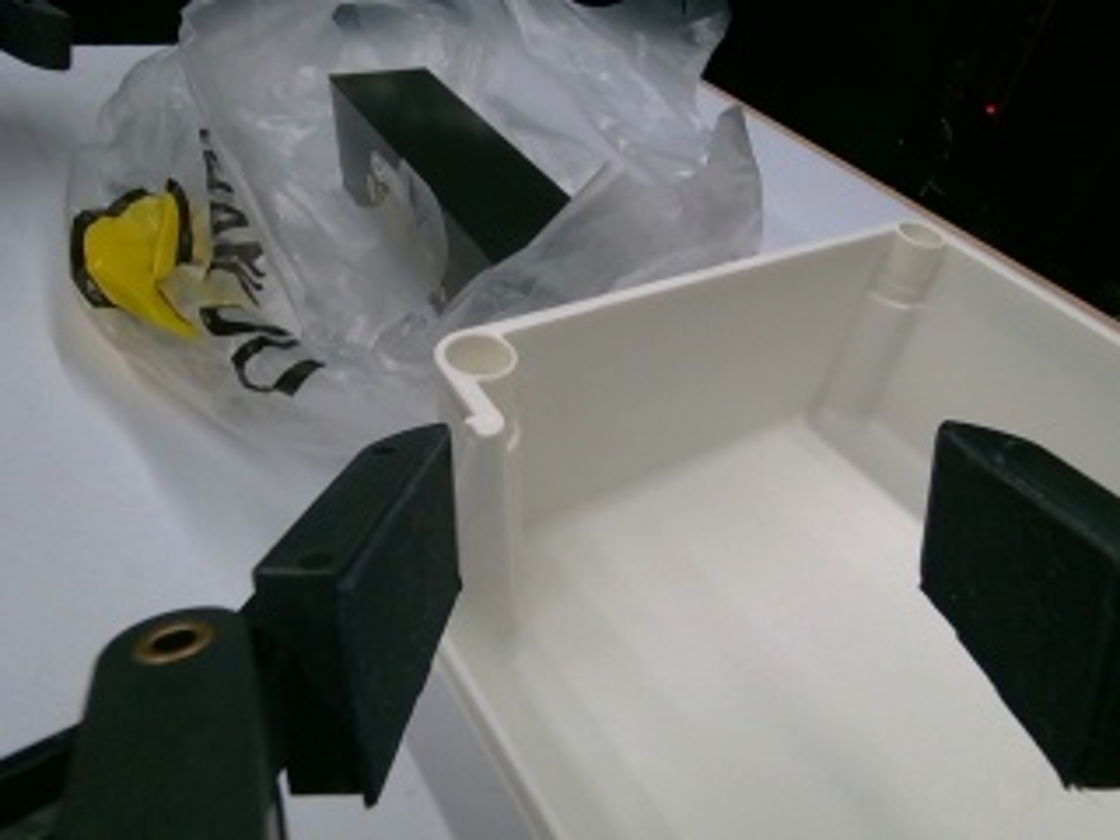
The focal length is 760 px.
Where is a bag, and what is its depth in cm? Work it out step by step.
Position in the image: (253, 285)
Edges: (71, 231), (757, 231)
Size in the image = 757 - 71 = 686 px
Physical size ≈ 24.6 cm
Depth = focal length · physical size / size in the image = 760 · 24.6 / 686 = 27.3 cm
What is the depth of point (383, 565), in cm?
7.2
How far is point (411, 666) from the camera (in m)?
0.080
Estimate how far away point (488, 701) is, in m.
0.174
